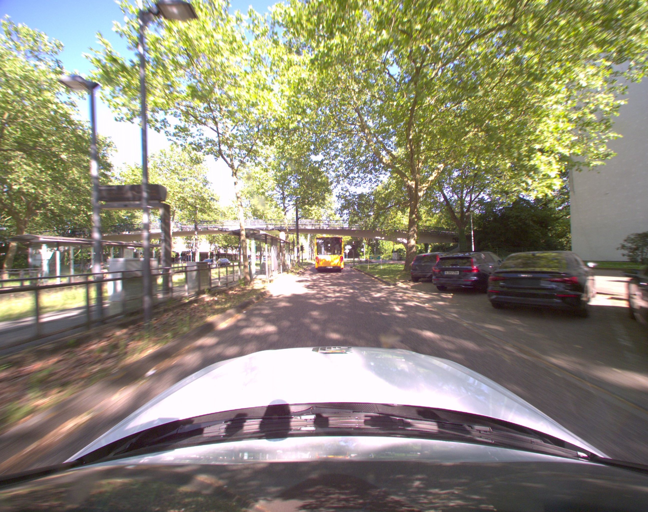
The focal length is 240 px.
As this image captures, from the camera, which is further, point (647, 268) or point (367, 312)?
point (367, 312)

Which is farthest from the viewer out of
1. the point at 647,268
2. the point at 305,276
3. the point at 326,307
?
the point at 305,276

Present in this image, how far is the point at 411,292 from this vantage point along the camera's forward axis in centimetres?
937

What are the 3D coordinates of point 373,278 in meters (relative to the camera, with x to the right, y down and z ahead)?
(2.89, 1.50, 15.59)

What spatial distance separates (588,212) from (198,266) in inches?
944

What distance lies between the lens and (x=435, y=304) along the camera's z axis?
704cm

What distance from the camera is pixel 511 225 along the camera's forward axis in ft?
99.5

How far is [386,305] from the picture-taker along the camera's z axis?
716 centimetres

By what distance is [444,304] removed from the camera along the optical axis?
7.06 metres

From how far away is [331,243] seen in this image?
2098 cm

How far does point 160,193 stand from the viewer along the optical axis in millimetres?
6691

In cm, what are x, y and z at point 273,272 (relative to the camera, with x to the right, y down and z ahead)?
(-328, 105, 1441)

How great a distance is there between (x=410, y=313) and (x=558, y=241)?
32.8 metres

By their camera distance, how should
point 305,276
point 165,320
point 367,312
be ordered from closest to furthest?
1. point 165,320
2. point 367,312
3. point 305,276

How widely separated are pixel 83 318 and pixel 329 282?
983cm

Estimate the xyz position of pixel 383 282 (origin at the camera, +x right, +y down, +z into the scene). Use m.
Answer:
(2.90, 1.49, 12.87)

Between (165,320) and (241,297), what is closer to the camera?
(165,320)

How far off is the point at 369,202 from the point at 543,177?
16.4 m

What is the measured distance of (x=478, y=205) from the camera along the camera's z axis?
95.6 feet

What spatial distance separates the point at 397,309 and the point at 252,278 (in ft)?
28.7

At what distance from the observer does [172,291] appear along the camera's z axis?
6305 millimetres

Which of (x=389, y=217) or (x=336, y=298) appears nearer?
(x=336, y=298)

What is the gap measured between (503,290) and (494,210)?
3460 centimetres
